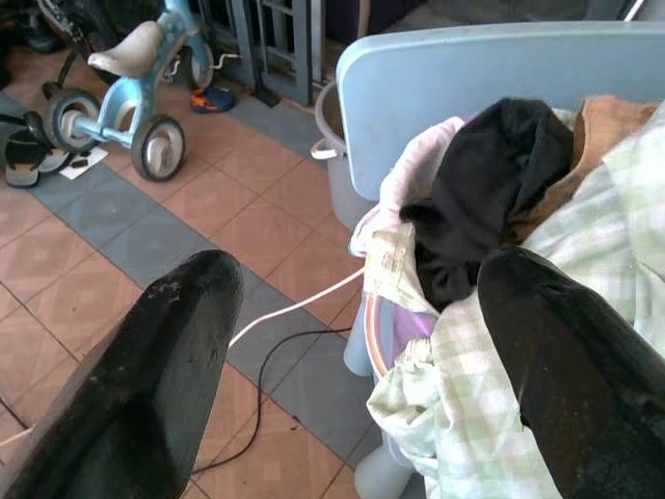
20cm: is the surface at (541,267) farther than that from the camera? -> no
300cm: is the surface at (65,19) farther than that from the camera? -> no
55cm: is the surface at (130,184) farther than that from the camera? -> yes
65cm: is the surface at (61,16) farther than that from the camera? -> yes
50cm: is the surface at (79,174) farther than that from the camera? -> yes
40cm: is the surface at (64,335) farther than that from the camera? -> yes
